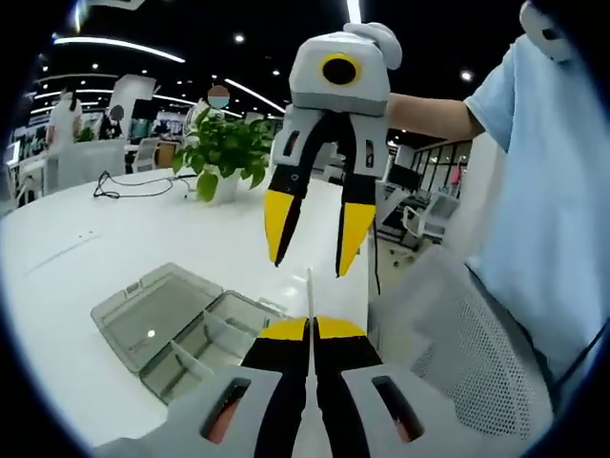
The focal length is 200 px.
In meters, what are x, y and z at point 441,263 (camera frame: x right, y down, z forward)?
(0.193, 0.052, 0.246)

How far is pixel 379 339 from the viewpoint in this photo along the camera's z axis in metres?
0.266

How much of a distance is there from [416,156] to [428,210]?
4360 millimetres

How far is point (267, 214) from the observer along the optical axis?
130 mm

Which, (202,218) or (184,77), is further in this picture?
(184,77)

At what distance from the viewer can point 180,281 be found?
0.232 metres

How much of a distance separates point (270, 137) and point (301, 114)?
557 mm

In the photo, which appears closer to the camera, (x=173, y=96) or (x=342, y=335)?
(x=342, y=335)

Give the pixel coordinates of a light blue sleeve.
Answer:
[493, 103]

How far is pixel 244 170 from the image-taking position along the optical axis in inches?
23.92

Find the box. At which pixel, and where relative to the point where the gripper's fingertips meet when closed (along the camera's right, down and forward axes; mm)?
(238, 309), offset (-91, 41, 106)

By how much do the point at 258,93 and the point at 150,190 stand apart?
524.4 cm

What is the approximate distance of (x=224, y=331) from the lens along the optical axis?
0.657 feet

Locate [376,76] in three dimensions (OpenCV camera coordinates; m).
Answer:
(0.045, -0.103, 0.103)

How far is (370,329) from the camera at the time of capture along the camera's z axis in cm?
29.6

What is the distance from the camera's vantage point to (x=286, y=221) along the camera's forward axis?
130mm

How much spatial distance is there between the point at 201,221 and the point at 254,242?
0.164 metres

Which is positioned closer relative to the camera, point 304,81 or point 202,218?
point 304,81

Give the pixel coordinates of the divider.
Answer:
(309,297)

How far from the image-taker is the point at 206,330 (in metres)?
0.183
